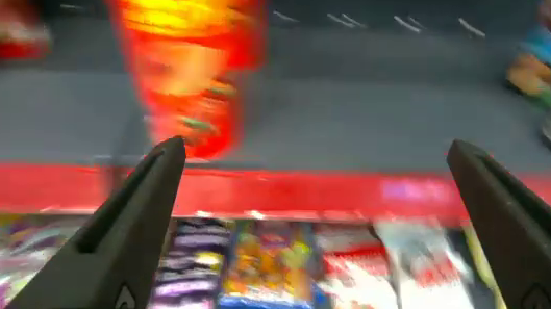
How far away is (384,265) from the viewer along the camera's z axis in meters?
0.604

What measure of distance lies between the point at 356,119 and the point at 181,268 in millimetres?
456

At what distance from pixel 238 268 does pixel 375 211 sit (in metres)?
0.393

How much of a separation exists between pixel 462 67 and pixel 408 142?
194 mm

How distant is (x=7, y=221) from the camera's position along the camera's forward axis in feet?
2.288

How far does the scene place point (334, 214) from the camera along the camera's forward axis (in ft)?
0.911

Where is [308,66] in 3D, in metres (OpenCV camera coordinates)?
(0.040, -0.104, 0.407)

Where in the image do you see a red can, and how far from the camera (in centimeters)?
(190, 66), 22.3 centimeters

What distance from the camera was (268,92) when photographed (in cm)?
35.9

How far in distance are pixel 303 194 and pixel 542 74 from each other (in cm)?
28.4

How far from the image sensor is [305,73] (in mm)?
394

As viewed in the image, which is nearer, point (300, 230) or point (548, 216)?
point (548, 216)

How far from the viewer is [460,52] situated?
0.451 m

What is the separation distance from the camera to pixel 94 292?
0.070 metres

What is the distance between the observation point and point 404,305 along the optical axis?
58.1 centimetres

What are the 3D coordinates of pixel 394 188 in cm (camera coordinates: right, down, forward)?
(9.6, 2.8, 27.1)

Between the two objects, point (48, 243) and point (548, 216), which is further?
point (48, 243)

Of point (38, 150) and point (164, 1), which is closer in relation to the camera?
point (164, 1)
